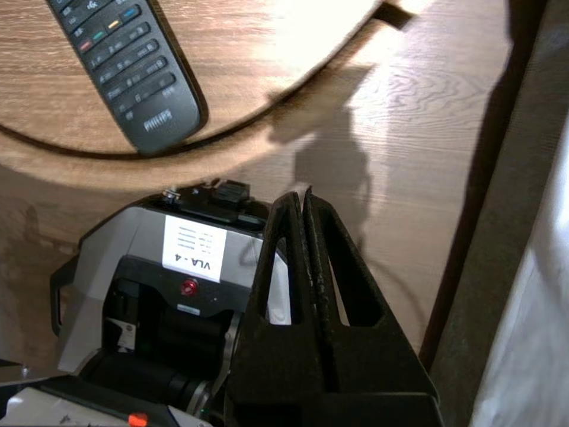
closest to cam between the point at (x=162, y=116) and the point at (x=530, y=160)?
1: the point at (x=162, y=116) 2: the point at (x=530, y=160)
1: the point at (x=162, y=116)
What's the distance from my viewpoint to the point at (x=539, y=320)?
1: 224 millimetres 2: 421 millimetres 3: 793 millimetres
2: 421 millimetres
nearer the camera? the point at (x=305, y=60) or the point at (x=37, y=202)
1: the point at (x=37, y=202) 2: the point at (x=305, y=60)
2: the point at (x=305, y=60)
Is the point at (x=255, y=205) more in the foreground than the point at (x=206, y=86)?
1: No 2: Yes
1: No
